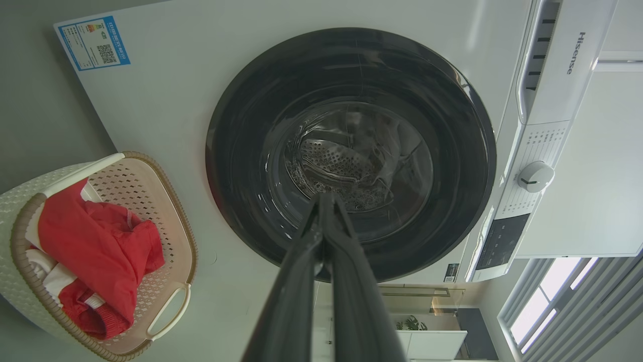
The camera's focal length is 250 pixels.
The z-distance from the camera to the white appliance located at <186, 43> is 14in.
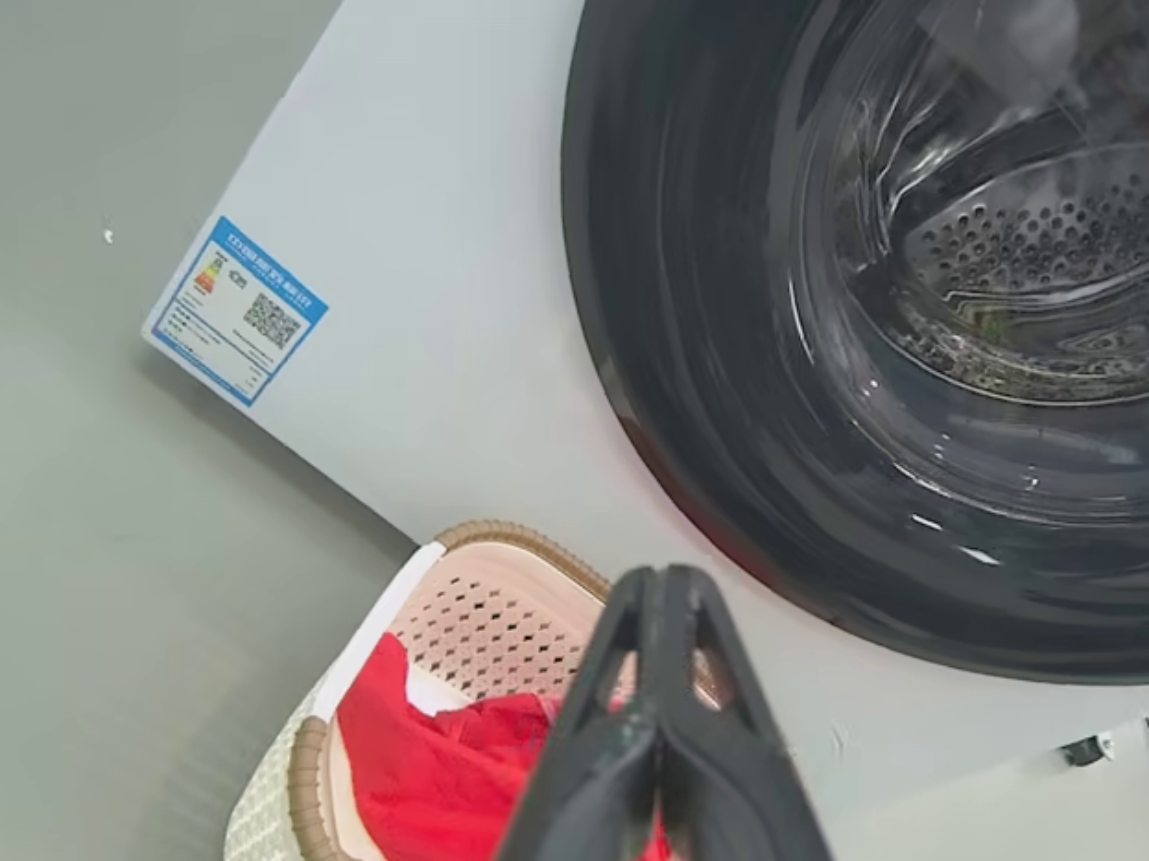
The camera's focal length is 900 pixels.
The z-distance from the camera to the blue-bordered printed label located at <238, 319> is 20in.
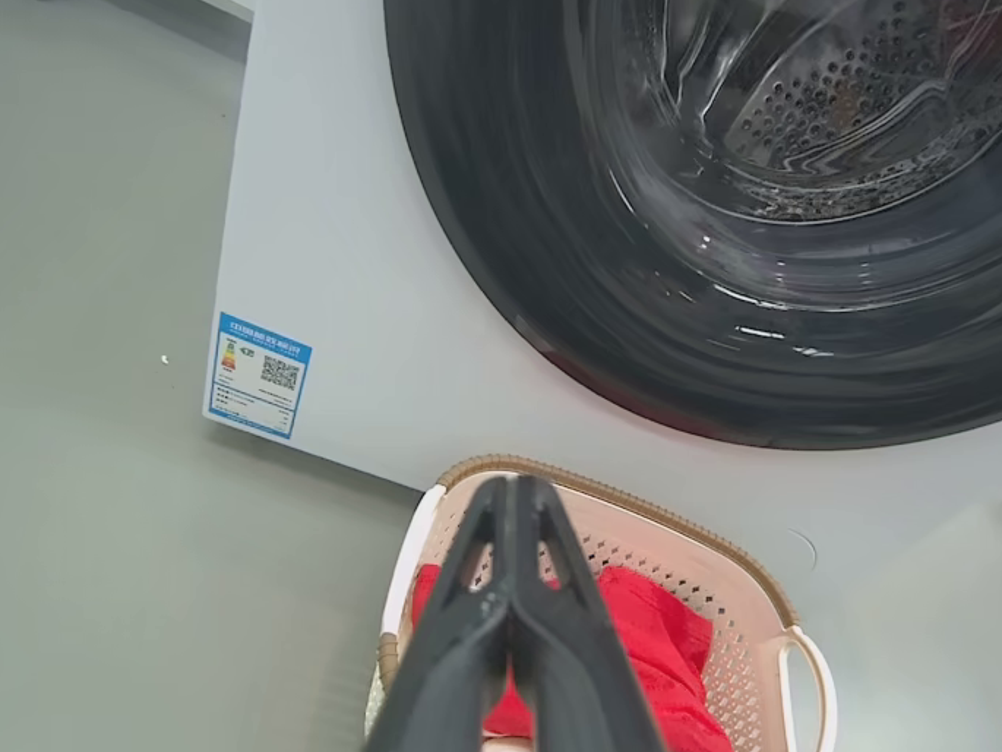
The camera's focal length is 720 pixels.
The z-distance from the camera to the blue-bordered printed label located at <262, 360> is 21in.
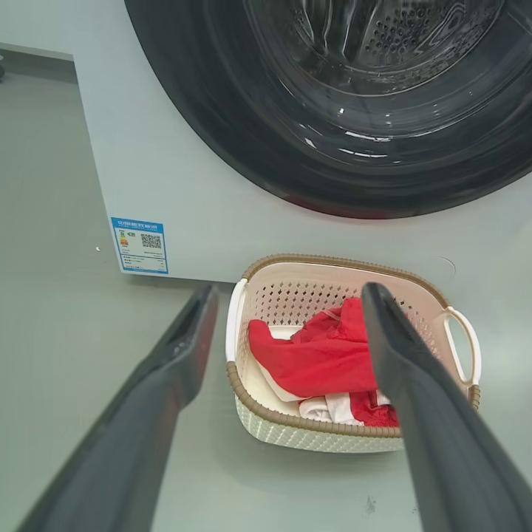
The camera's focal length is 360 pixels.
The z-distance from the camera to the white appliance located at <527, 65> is 15in.
